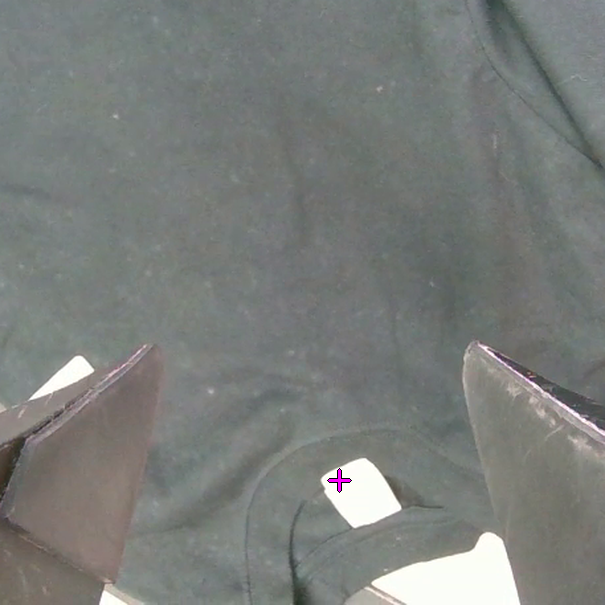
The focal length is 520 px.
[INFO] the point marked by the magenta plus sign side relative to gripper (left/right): right
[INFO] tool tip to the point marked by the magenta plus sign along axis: 0.019 m
